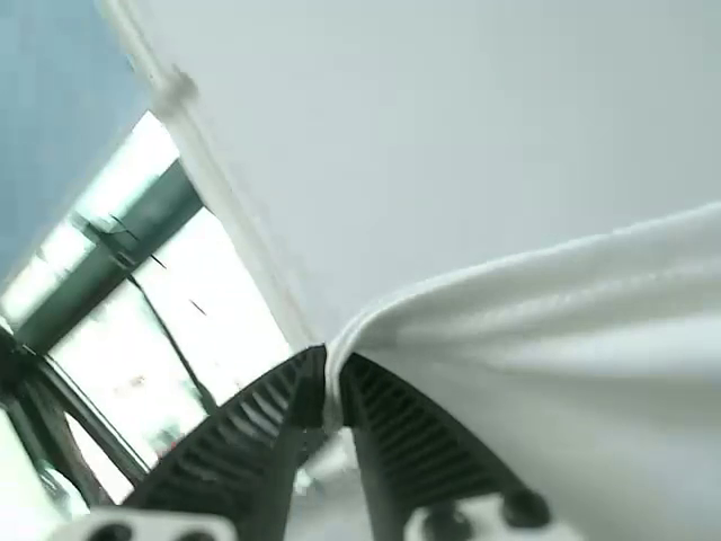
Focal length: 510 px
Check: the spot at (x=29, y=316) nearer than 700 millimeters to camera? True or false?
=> False.
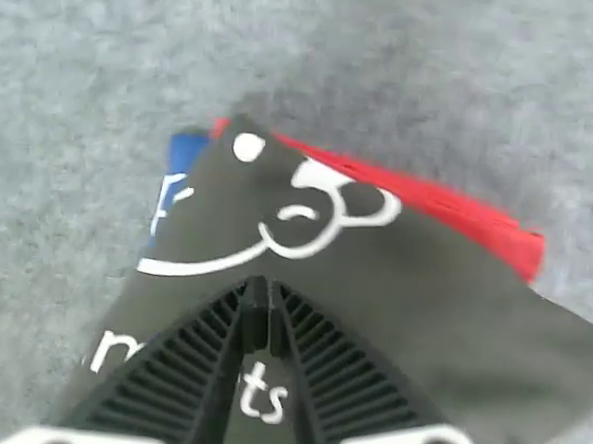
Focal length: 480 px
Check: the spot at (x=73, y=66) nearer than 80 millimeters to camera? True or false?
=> False.
